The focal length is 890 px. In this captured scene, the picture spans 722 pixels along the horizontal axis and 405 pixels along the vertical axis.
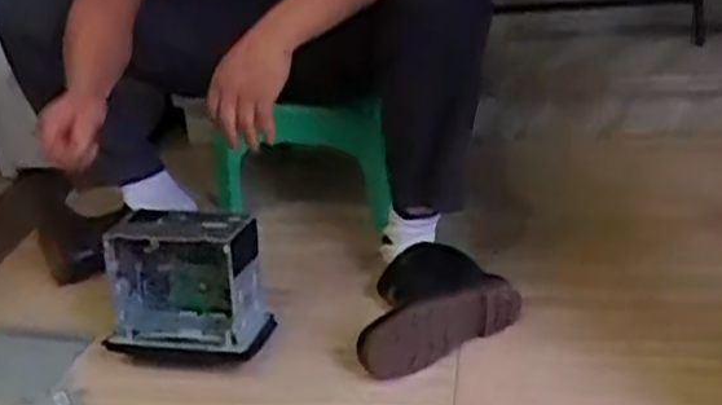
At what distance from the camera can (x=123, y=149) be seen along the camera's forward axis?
4.119ft

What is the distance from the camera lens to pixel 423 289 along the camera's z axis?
1.05 metres

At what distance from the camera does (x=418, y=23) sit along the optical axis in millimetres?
872

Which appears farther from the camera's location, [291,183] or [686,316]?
[291,183]

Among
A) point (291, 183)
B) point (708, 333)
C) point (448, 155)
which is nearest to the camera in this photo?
point (708, 333)

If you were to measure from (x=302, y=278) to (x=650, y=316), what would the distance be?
46.4cm

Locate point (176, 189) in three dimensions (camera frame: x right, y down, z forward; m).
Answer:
(-0.264, -0.019, 1.272)

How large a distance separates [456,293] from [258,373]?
0.28 m

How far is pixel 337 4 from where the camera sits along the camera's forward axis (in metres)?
0.91

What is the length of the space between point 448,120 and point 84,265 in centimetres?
56.0

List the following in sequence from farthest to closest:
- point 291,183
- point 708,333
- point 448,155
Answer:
point 291,183
point 448,155
point 708,333

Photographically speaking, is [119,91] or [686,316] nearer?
[686,316]

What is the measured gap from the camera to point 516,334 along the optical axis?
3.603 feet

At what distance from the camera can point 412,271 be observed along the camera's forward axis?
1.05m

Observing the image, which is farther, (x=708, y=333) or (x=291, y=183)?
(x=291, y=183)

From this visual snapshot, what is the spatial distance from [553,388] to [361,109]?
41.1cm

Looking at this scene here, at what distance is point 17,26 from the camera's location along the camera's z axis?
1.10 m

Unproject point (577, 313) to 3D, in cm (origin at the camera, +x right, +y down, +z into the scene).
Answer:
(28.0, 14.4, 115.2)

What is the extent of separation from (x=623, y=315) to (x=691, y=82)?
0.34 meters

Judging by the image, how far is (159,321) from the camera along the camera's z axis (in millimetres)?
1119

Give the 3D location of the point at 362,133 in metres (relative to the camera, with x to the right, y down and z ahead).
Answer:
(0.003, -0.090, 1.171)

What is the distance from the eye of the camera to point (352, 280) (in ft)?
4.13

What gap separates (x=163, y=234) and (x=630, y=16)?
27.26 inches
